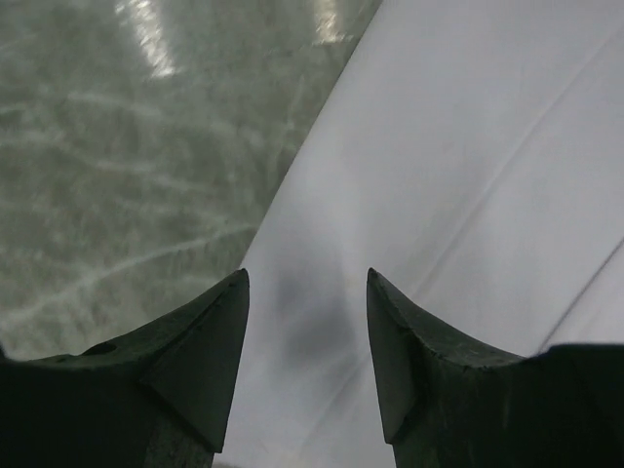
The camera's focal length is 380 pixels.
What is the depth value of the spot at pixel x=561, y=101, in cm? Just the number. 18.5
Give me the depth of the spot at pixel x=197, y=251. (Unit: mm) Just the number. 194
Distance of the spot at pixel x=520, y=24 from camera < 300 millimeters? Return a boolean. true
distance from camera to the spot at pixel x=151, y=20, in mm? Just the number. 158
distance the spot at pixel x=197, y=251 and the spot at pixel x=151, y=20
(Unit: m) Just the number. 0.104
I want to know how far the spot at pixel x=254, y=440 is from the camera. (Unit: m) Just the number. 0.241
